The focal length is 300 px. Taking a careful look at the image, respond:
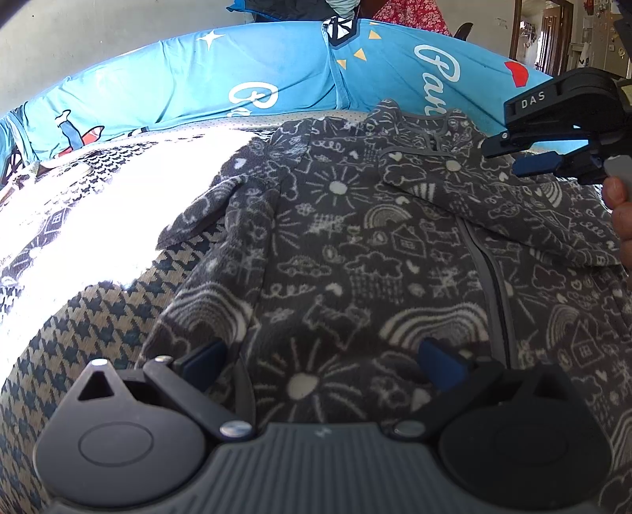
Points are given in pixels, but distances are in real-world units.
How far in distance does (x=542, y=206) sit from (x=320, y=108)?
0.331m

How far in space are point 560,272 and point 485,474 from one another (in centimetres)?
22.8

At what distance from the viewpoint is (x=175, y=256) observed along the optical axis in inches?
8.13

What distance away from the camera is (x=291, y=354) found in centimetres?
13.5

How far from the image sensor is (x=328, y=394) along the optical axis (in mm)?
119

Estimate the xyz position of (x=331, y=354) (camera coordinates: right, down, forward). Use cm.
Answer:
(0.5, 4.1, 14.4)

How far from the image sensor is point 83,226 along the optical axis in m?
0.228

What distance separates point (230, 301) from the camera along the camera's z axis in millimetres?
162

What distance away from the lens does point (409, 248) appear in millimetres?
204

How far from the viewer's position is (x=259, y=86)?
1.228 feet

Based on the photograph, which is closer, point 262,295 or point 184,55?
point 262,295

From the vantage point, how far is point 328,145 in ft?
0.930

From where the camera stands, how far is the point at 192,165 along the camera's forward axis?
0.305 meters

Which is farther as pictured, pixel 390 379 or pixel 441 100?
pixel 441 100

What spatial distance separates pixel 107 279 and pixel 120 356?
0.078m

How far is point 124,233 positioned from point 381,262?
223 mm

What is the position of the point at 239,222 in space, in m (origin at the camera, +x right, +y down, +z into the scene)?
(-0.055, -0.034, 0.189)

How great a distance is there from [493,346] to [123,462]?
0.165 metres

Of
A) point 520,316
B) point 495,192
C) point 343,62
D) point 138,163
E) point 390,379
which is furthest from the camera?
point 343,62

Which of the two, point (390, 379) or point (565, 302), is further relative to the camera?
point (565, 302)

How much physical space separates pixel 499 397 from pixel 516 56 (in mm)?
4467

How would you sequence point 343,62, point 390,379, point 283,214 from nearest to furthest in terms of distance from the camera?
point 390,379
point 283,214
point 343,62

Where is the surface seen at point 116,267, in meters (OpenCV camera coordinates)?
(-0.166, -0.004, 0.195)
